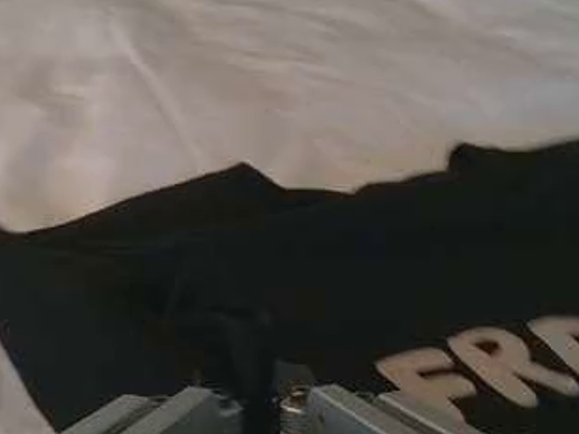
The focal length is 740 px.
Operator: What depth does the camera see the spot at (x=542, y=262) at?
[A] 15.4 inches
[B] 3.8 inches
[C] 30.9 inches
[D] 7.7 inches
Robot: [A]
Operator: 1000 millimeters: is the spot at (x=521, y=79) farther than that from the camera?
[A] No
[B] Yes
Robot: [A]
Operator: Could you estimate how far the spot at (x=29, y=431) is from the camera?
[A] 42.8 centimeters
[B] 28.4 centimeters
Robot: [B]
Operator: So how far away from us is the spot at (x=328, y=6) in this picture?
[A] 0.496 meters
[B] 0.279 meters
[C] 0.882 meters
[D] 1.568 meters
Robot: [C]
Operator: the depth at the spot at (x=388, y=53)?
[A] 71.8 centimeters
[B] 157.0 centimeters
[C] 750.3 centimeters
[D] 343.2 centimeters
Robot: [A]
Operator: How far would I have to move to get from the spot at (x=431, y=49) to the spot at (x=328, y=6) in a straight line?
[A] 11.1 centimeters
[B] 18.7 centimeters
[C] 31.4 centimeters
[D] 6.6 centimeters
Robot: [B]
